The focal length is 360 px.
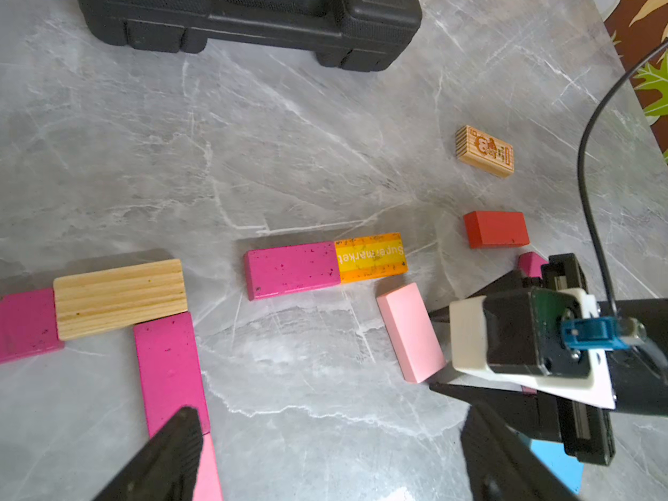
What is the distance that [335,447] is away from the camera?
0.235 meters

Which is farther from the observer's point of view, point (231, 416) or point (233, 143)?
point (233, 143)

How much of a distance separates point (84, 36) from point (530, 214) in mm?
401

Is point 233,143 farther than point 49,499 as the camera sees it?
Yes

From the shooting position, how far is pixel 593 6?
553mm

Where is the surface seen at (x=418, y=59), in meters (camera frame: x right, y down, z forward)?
(0.084, -0.180, 0.349)

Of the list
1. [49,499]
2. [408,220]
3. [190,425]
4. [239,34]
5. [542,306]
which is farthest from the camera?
[408,220]

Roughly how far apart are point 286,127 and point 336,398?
18.4 cm

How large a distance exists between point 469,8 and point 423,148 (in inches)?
8.34

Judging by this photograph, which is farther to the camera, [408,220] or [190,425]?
[408,220]

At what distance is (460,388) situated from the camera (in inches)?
9.62

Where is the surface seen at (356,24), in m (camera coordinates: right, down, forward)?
(0.016, -0.153, 0.249)

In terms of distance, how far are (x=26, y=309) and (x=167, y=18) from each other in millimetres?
168

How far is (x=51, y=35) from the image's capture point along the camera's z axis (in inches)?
8.40

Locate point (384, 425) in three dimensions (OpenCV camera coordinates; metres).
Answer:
(0.034, 0.110, 0.252)

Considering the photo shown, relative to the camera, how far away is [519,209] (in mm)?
362

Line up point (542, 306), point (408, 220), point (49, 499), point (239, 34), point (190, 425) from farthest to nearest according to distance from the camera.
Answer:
point (408, 220) > point (239, 34) > point (49, 499) > point (542, 306) > point (190, 425)

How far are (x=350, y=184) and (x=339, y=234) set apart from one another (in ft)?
0.137

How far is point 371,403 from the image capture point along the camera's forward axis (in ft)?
0.825

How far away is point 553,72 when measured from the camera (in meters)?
0.450

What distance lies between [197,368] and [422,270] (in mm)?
180

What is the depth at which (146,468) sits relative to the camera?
2.95 inches

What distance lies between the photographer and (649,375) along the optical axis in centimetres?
18.4
